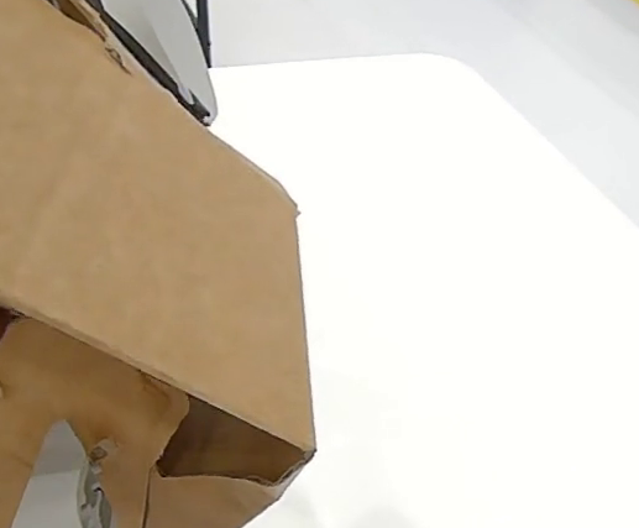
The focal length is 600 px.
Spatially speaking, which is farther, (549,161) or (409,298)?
(549,161)

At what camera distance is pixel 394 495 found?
1.056 ft

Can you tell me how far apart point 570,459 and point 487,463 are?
56 millimetres

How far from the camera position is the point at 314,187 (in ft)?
1.725

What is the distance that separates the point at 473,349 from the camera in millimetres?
404

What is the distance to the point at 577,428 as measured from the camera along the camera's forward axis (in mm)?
359

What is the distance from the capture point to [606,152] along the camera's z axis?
72.26 inches

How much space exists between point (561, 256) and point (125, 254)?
42.7cm

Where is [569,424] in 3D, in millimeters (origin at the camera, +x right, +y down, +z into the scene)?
(156, 107, 362)

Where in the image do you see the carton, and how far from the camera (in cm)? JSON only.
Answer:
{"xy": [30, 239], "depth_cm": 11.1}

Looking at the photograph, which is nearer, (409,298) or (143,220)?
(143,220)

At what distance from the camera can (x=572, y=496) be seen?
1.060 feet

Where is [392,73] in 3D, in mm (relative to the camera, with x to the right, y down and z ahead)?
(68, -195, 681)

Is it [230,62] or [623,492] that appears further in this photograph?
[230,62]

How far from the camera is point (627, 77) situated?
2.226m

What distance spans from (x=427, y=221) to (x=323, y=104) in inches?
7.48

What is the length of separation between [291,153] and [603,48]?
2260mm

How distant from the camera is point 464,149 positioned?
58.7cm
